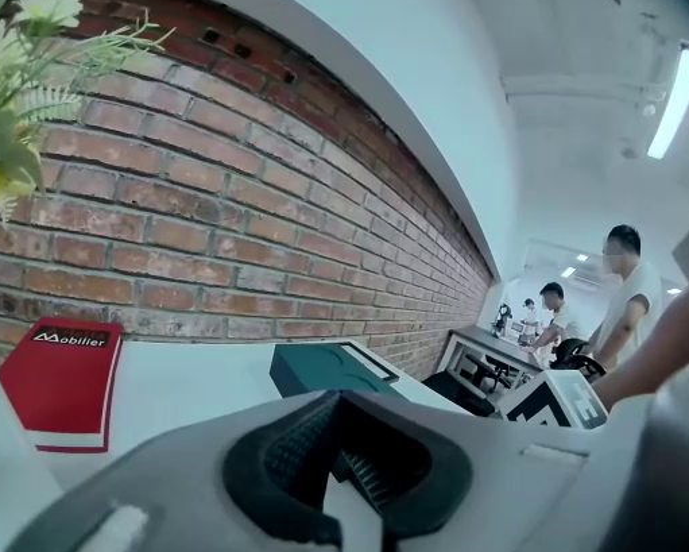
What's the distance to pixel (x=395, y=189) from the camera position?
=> 0.677 m
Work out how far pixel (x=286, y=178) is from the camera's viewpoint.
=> 0.426 m
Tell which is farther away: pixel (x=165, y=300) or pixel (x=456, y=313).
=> pixel (x=456, y=313)
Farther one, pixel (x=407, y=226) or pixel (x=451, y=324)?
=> pixel (x=451, y=324)
